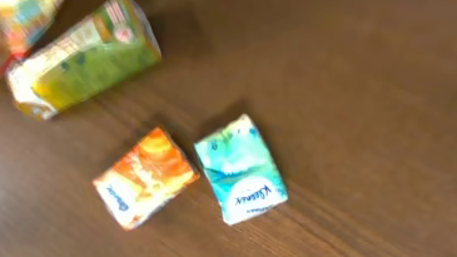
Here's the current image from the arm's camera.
The width across the orange packet at (144, 179) works out to 51 mm.
The physical length of the orange packet at (144, 179) comes to roughly 75 mm.
